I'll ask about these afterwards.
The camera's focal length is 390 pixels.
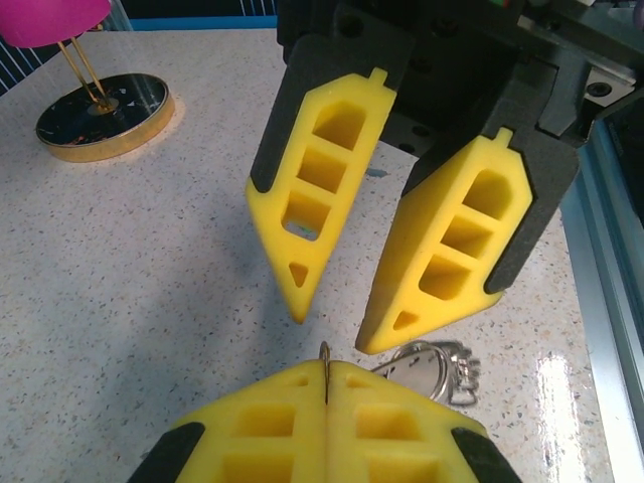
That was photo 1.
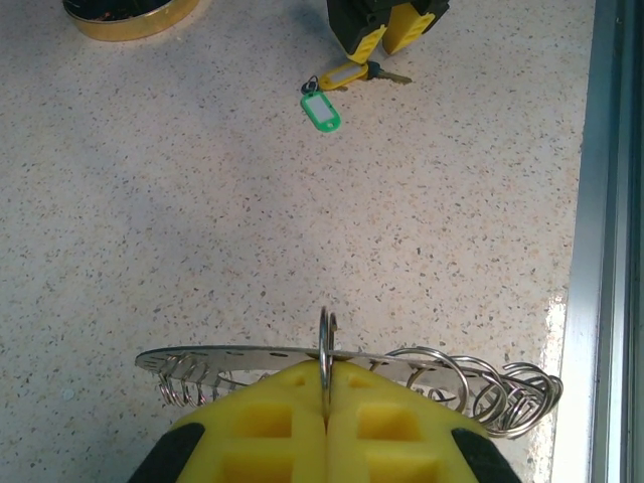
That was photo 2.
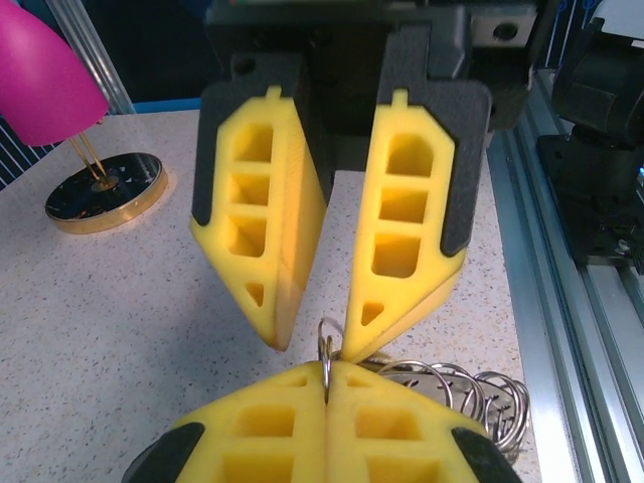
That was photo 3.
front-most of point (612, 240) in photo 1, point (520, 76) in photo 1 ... Point (520, 76) in photo 1.
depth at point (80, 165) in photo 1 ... 42.4 cm.
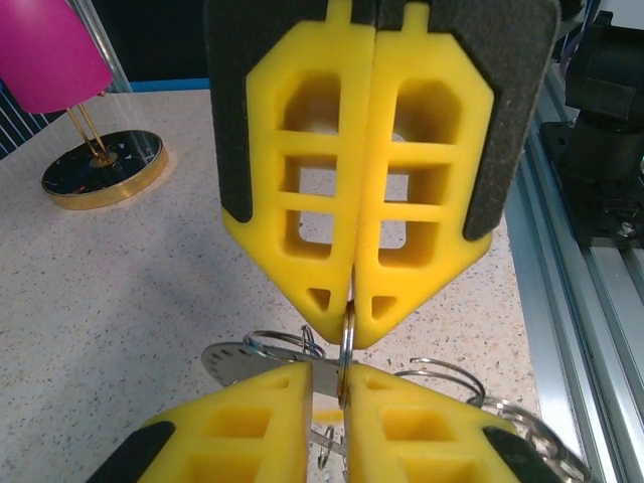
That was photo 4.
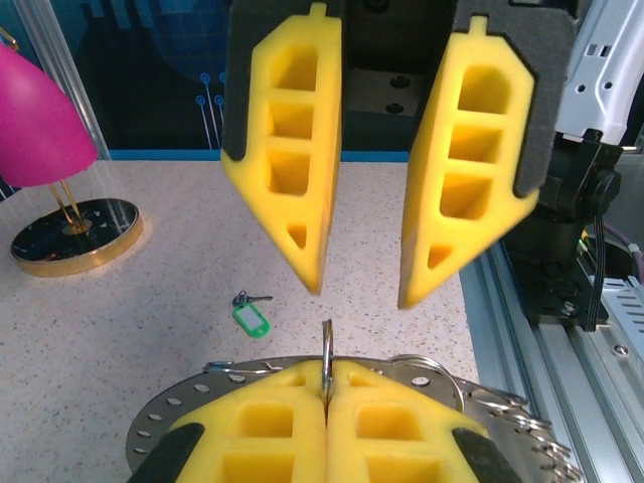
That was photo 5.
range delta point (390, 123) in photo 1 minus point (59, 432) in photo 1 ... -10.7 cm.
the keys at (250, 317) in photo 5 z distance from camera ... 39.2 cm.
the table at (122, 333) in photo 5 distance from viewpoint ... 38.5 cm.
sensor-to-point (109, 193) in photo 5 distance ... 63.2 cm.
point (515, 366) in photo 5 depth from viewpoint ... 33.5 cm.
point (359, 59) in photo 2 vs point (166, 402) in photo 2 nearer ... Point (166, 402) in photo 2.
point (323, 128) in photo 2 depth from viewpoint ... 33.2 cm.
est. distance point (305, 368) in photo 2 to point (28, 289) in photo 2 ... 29.3 cm.
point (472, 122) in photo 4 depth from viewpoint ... 6.2 cm.
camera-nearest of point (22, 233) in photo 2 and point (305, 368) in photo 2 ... Point (305, 368) in photo 2.
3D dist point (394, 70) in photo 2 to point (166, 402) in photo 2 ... 32.5 cm.
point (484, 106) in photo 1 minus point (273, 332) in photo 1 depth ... -17.3 cm.
